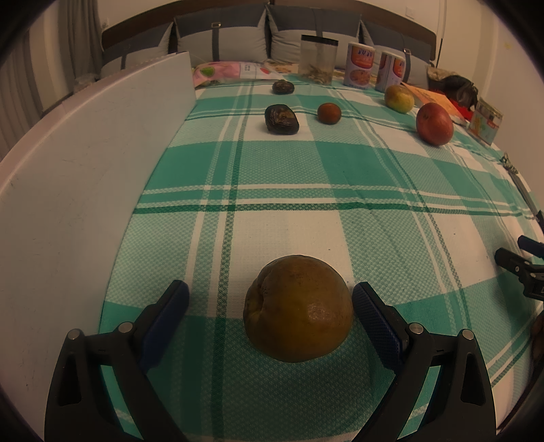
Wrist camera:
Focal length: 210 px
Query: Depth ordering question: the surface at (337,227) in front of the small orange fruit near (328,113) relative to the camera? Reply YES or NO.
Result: YES
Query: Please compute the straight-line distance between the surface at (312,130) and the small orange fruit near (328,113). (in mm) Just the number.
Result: 39
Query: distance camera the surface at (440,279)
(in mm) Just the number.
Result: 112
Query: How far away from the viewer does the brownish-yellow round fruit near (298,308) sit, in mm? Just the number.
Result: 72
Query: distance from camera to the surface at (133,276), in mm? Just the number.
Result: 118
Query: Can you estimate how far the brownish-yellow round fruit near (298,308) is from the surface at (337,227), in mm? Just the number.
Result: 85
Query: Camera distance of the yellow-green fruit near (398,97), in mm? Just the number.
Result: 291
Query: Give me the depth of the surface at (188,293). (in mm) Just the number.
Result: 109
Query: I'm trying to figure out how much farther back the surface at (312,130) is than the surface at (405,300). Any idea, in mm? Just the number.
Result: 124
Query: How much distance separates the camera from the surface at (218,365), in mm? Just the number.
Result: 88
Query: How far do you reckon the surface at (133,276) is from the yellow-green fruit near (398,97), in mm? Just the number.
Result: 472
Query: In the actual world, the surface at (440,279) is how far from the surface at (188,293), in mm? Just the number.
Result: 173
